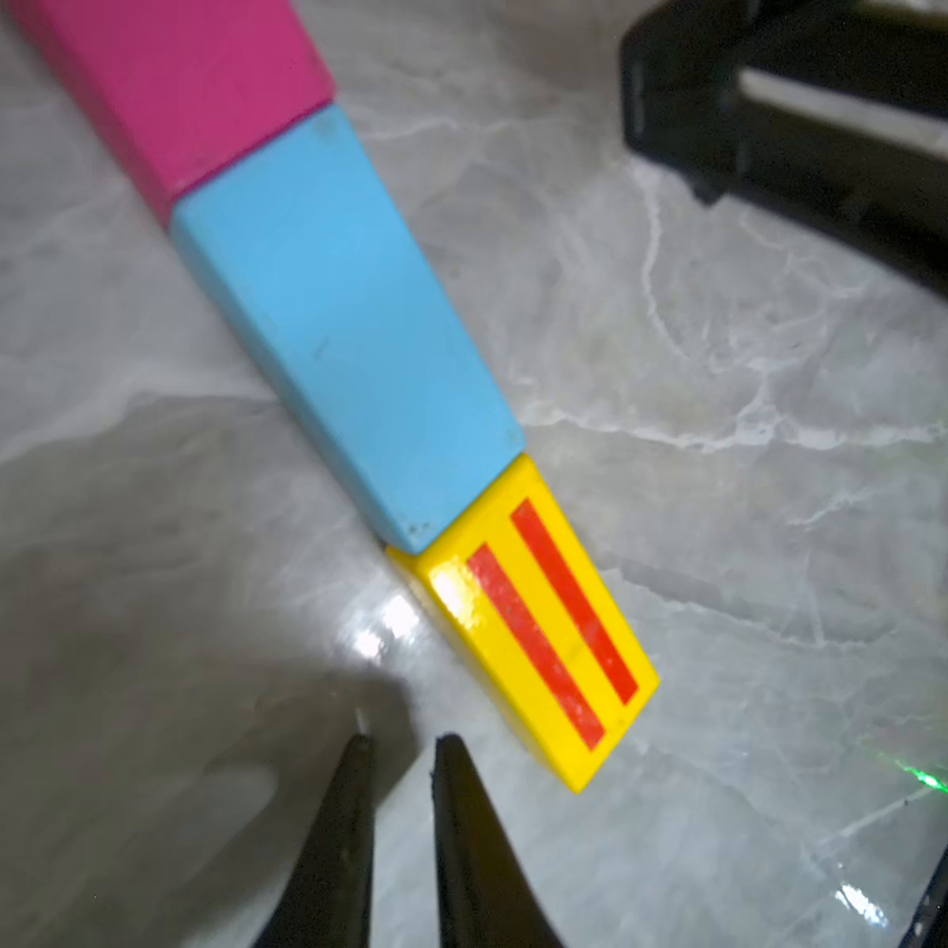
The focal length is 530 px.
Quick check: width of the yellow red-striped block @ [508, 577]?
Something like 29 millimeters.

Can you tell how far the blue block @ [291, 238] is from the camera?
74 millimeters from the camera.

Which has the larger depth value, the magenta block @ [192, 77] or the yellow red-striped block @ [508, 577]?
The yellow red-striped block.

